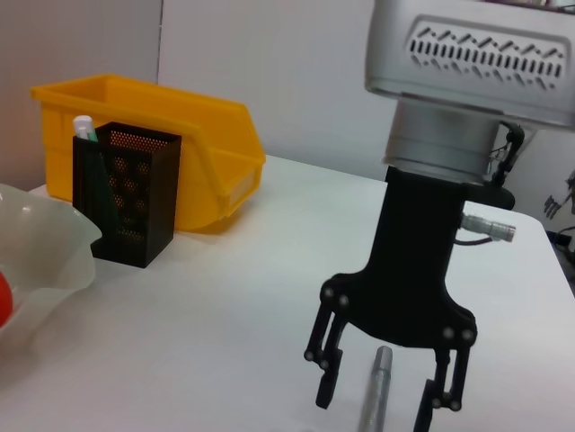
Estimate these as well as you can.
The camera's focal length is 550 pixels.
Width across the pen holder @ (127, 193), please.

approx. 95 millimeters

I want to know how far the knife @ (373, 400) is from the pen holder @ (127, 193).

approx. 261 millimeters

